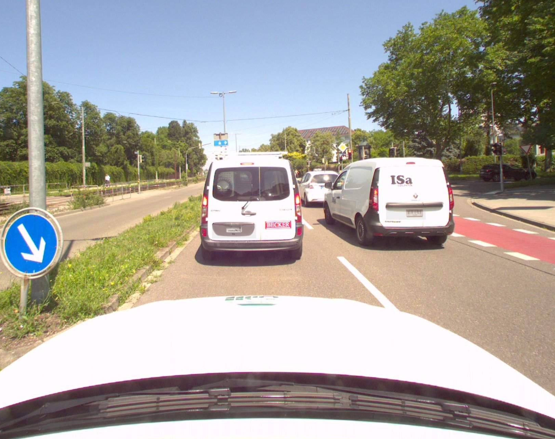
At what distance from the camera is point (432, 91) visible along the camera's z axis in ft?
125

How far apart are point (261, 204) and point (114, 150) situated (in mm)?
57453

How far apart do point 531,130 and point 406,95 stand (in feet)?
50.5

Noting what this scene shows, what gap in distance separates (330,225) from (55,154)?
41922mm

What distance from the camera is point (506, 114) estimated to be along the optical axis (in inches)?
1630

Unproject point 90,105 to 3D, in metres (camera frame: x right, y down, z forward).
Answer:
(-25.03, -14.90, 40.29)

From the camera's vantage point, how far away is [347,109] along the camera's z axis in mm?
40588

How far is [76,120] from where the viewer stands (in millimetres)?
38947

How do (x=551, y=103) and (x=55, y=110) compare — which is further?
(x=55, y=110)

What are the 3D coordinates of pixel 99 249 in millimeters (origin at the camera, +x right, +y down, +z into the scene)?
(-3077, 499, 5516)

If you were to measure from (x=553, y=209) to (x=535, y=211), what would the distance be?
0.69m

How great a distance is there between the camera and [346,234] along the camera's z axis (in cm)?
819

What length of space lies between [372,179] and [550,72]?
17.5m

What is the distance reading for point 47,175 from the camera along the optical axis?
33178 millimetres

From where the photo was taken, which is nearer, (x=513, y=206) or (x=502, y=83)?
(x=513, y=206)

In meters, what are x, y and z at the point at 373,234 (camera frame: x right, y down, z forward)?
(1.84, 0.26, 6.88)

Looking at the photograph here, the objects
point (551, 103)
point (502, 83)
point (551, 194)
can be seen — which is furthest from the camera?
point (502, 83)

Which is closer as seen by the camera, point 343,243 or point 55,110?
point 343,243

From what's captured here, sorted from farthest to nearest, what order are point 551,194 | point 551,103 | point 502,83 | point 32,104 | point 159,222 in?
point 502,83 > point 32,104 > point 551,103 > point 551,194 > point 159,222

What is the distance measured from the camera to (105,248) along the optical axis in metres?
5.72

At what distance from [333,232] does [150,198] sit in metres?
16.8

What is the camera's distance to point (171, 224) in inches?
312

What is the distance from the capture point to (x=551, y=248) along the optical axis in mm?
6806
